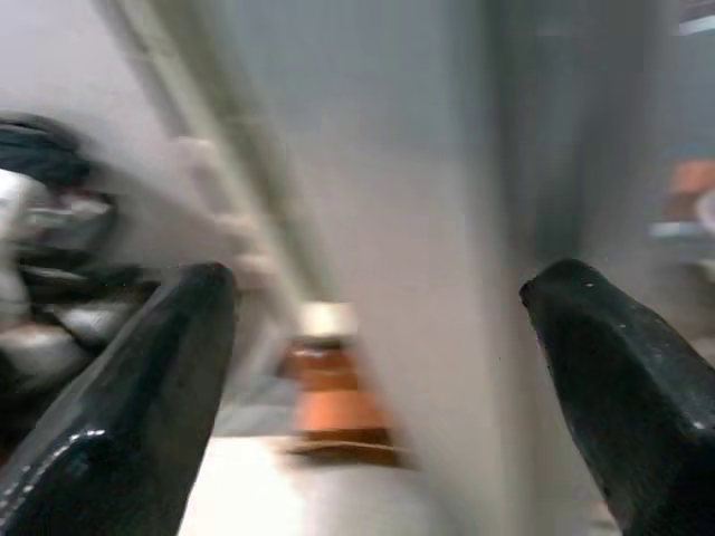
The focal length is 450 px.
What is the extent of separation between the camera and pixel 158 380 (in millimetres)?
64

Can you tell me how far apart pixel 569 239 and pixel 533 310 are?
0.075 ft

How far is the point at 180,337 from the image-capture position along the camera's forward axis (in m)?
0.072

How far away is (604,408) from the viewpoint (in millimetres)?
71

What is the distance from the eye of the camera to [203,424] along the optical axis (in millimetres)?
76

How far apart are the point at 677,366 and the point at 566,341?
0.060 feet

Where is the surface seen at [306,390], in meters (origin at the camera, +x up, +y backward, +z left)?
(-0.270, -0.972, 0.107)

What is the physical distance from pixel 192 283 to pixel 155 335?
0.57 inches

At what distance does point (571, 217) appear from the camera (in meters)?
0.092

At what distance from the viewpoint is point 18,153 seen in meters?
0.898

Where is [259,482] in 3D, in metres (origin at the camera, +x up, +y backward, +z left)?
(-0.448, -0.925, 0.198)

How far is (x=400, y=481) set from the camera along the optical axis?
0.858 m

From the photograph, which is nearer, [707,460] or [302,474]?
[707,460]

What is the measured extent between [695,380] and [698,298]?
39.21 inches

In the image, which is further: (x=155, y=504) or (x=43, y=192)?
(x=43, y=192)

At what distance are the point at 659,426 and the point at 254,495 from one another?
98.9 cm

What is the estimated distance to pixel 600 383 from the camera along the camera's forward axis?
73 mm

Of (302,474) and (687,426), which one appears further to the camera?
(302,474)

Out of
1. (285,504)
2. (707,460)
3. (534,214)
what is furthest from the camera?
(285,504)

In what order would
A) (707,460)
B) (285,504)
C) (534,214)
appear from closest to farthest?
1. (707,460)
2. (534,214)
3. (285,504)

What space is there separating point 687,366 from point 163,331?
78 millimetres

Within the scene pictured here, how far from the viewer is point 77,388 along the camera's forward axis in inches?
2.38

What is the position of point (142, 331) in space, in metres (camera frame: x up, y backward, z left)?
(-0.010, -0.070, 0.033)
